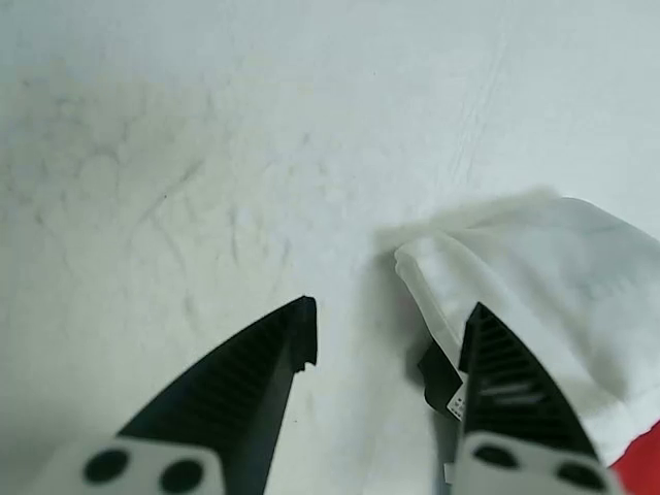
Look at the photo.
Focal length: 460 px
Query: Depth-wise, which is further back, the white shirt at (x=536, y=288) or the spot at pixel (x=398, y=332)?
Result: the spot at pixel (x=398, y=332)
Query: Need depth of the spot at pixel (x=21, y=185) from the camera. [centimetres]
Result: 28.5 cm
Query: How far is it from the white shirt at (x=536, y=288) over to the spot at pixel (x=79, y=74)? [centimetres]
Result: 30.4 cm
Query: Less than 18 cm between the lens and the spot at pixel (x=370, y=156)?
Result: nope
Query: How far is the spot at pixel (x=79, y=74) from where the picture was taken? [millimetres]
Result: 295 mm
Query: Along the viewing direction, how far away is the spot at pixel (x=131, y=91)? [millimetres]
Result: 298 mm
